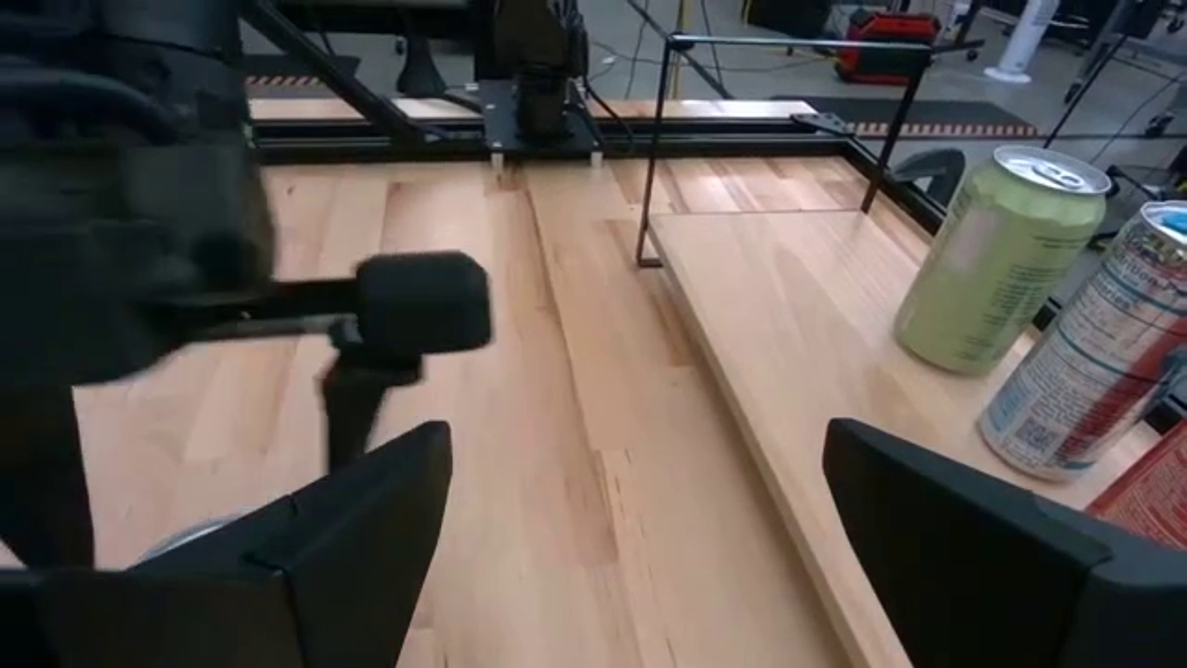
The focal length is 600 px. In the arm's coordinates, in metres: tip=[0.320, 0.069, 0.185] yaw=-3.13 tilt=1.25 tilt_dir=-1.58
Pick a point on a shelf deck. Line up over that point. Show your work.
Shelf deck: pixel (798, 316)
Where the gripper would land: below the picture
Gap right in the picture ≈ 0.138 m
Gap up in the picture ≈ 0.248 m
Picture right, in the arm's axes = (cos(yaw), sin(yaw)) = (cos(-3.13), sin(-3.13)) = (-1.000, -0.012)
Picture up, in the arm's axes = (-sin(yaw), cos(yaw)) = (0.012, -1.000)
Move = gap right × picture right + gap up × picture up = 0.138 × (-1.000, -0.012) + 0.248 × (0.012, -1.000) = (-0.135, -0.250) m
Goal = tip + move = (0.320, 0.069) + (-0.135, -0.250) = (0.185, -0.181) m
Length of the move = √((-0.135)² + (-0.250)²) = 0.284 m
Lined up before the move (within 0.02 m)? 0.284 ≥ 0.02, so no
